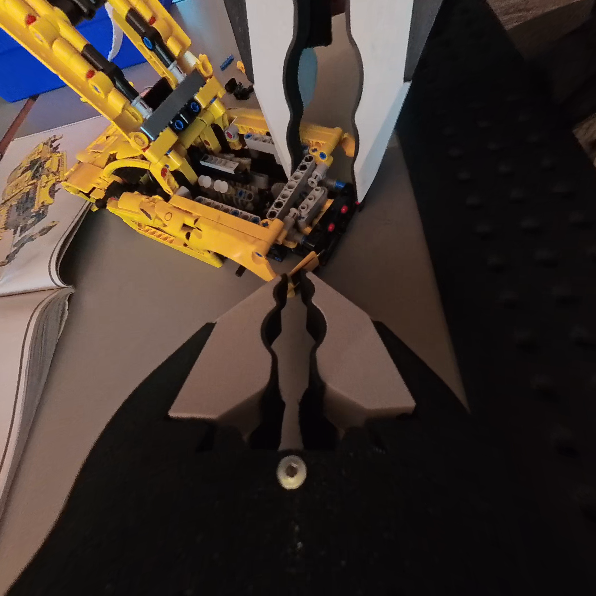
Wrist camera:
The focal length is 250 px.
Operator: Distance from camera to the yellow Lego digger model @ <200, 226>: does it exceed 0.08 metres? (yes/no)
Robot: Yes
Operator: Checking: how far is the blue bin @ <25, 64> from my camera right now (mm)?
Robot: 354 millimetres
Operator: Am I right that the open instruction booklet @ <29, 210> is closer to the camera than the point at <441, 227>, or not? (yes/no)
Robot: No
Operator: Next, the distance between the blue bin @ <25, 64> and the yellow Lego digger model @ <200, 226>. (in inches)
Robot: 18.8 inches
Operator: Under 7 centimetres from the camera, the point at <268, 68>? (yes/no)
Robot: No
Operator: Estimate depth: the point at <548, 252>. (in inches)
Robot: 5.3 inches
